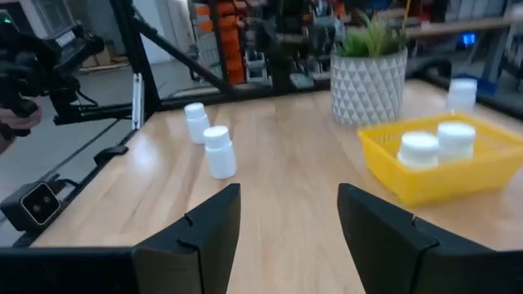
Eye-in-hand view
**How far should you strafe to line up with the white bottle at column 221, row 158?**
Left by 2.9 in

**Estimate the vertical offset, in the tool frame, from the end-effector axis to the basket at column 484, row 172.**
Down by 2.8 in

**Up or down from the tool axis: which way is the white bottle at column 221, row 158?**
Down

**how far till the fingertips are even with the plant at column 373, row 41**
14.9 in

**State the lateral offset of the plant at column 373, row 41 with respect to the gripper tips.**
Right by 6.7 in

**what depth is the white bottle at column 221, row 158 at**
14.9 in

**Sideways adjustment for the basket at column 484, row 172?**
Right by 9.1 in

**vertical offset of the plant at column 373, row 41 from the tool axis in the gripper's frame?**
Up by 2.7 in

